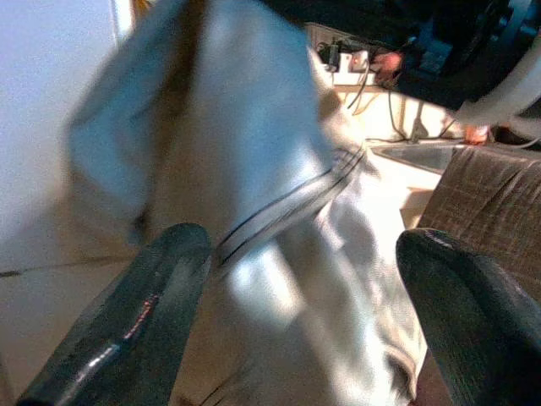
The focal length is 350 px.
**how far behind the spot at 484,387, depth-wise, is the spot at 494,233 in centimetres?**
48.8 centimeters

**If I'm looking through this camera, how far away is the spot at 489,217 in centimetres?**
56.5 centimeters

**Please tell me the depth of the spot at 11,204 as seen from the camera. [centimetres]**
25.2 centimeters

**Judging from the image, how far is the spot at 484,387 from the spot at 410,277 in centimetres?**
3.6 centimeters

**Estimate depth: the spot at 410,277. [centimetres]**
9.8 centimeters

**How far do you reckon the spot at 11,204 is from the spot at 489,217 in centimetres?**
63.2 centimeters

